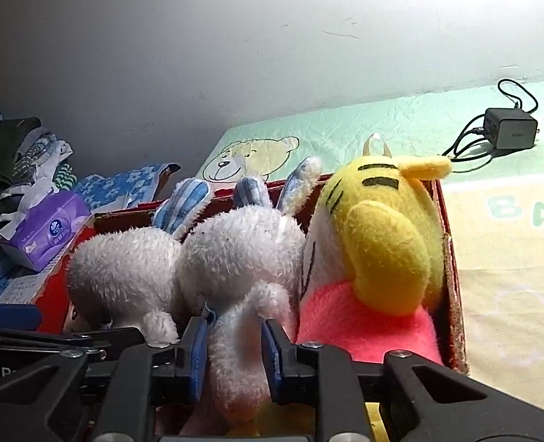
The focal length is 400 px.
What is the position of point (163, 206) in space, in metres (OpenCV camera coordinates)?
(-0.082, -0.011, 0.297)

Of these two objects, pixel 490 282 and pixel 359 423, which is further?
pixel 490 282

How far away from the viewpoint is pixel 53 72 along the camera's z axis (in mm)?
746

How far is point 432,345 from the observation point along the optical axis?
147mm

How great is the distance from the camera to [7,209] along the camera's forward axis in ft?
2.060

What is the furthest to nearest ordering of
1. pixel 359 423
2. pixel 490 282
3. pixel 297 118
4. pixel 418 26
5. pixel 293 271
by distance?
pixel 297 118, pixel 418 26, pixel 490 282, pixel 293 271, pixel 359 423

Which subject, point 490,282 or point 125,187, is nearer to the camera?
point 490,282

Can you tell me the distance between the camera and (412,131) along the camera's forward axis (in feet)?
1.795

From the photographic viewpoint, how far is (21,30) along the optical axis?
2.243 ft

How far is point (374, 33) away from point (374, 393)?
62.4 centimetres

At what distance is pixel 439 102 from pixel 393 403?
612 mm

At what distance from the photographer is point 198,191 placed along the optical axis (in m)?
0.270

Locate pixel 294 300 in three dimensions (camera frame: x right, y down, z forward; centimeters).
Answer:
(1.3, 4.3, 21.5)

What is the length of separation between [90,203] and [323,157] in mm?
452

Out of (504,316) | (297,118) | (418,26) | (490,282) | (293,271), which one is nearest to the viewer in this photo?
(293,271)

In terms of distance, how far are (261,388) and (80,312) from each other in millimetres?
125

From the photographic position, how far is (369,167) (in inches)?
7.55

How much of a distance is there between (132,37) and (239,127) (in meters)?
0.271

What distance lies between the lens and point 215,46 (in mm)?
659

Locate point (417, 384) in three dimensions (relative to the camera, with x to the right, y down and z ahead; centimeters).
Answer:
(3.1, 3.3, 7.5)

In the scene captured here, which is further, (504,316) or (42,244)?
(42,244)

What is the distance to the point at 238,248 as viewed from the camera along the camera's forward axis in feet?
0.672

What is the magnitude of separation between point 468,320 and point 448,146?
0.909 ft
